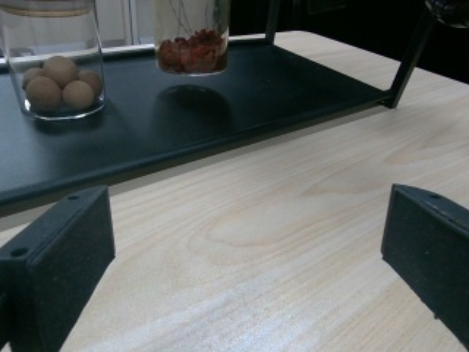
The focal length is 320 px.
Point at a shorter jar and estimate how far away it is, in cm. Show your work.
Position in the image: (191, 33)
Opposite edges: (154, 37), (227, 37)
Size in pixels = 227 − 154 = 73 px
True size ≈ 6.1 cm
Distance from the camera = focal length × true size ÷ size in pixels = 320 × 6.1 ÷ 73 = 26.7 cm
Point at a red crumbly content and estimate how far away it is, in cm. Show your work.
Position in the image: (194, 55)
Opposite edges: (159, 51), (224, 51)
Size in pixels = 224 − 159 = 65 px
True size ≈ 5.6 cm
Distance from the camera = focal length × true size ÷ size in pixels = 320 × 5.6 ÷ 65 = 27.6 cm
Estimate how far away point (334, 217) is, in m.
0.186
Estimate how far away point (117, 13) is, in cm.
145.9
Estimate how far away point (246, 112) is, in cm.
27.0
